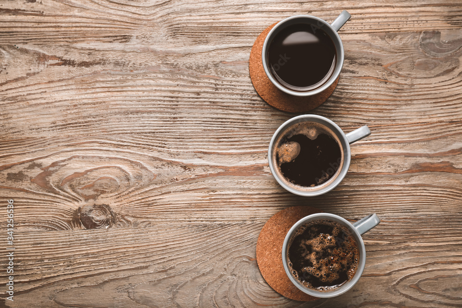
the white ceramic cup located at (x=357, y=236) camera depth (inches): 13.5
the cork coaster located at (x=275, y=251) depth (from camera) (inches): 14.9
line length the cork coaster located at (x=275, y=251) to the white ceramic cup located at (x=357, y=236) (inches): 3.5
